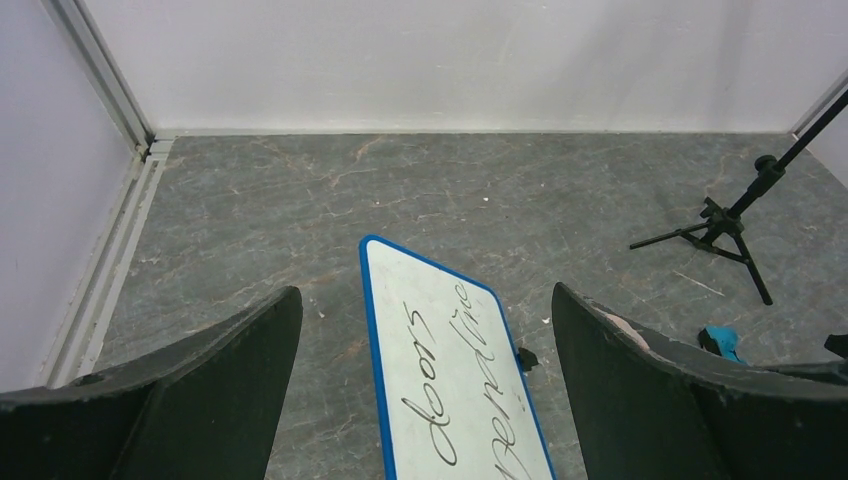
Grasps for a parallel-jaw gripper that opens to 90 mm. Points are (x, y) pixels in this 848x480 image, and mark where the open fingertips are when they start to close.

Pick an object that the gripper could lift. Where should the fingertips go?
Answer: [[695, 324], [731, 362]]

